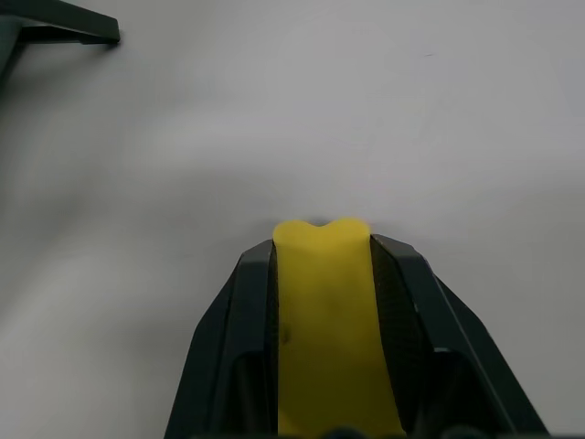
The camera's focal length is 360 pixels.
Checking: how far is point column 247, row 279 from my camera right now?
That's 7.2 centimetres.
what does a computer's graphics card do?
it renders the images and video that get shown on the screen.
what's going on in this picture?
a dark gripper has a smooth yellow object between its fingers, above a plain pale grey surface, with part of something dark in the top left corner.
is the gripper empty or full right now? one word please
full
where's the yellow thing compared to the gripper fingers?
between the two fingers
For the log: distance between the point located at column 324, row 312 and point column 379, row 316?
Around 1.3 centimetres.
